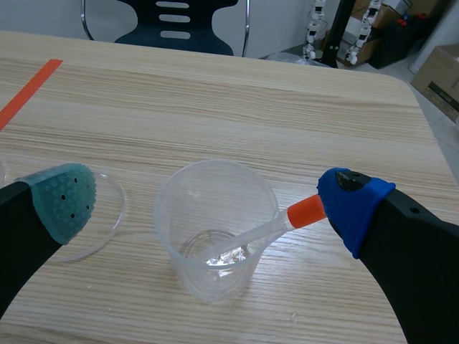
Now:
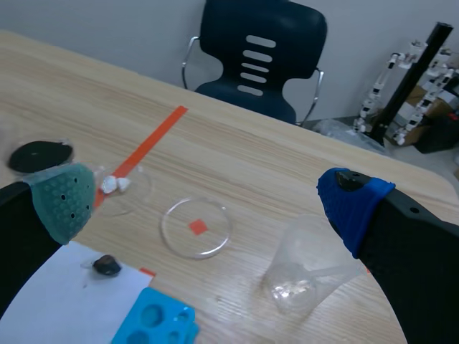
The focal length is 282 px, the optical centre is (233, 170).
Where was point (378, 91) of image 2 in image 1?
[320, 9]
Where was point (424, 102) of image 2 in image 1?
[370, 11]
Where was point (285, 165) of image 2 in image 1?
[197, 104]
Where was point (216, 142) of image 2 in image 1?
[102, 96]
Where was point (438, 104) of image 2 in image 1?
[385, 11]
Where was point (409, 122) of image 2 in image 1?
[358, 38]
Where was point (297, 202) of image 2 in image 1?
[217, 148]
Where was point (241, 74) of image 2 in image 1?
[160, 17]
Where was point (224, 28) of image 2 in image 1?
out of view
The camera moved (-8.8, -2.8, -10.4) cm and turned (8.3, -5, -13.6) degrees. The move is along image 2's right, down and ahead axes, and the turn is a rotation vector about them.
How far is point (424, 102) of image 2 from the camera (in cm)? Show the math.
In image 1: (370, 11)
Lens distortion: small
With the camera's turn undone = (370, 11) rotated by (-8.3, 5, 13.6) degrees = (421, 92)
Disparity in y = 92 − 102 = -10 px
Pixels from centre = 92 − 170 = -78 px
Depth = (focal length × move down − pixels from centre × move ahead) ÷ disparity = (282 × (-2.8) − (-78) × (-10.4)) ÷ (-10) = (-789.6 − 811.2) ÷ (-10) = -1600.8 ÷ (-10) = 160.1 cm
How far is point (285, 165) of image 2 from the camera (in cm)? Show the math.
In image 1: (197, 104)
Lens distortion: small
With the camera's turn undone = (197, 104) rotated by (-8.3, 5, 13.6) degrees = (233, 142)
Disparity in x = 233 − 285 = -52 px
Pixels from centre = 233 − 233 = 0 px
Depth = (focal length × move right − pixels from centre × move ahead) ÷ disparity = (282 × (-8.8) − 0 × (-10.4)) ÷ (-52) = (-2481.6 − 0) ÷ (-52) = -2481.6 ÷ (-52) = 47.7 cm
